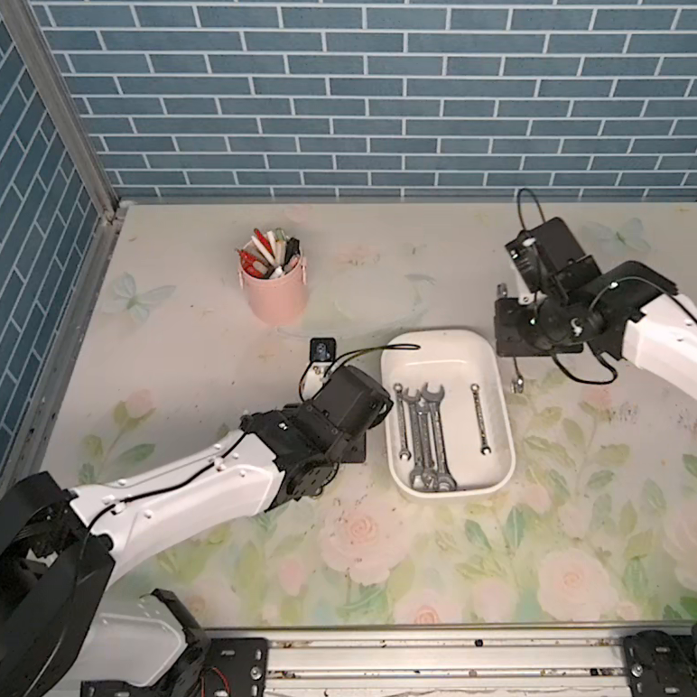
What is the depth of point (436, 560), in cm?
83.6
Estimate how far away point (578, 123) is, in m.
1.135
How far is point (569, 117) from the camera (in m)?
1.123
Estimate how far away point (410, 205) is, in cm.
126.3
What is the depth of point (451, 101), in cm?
109.9
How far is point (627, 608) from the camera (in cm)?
80.3
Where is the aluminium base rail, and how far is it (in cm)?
(455, 667), 76.6 cm
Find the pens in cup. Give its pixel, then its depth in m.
(272, 253), 1.031 m
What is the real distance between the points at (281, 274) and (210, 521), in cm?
46.9
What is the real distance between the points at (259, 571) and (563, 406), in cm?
47.2
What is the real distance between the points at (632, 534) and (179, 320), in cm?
73.5
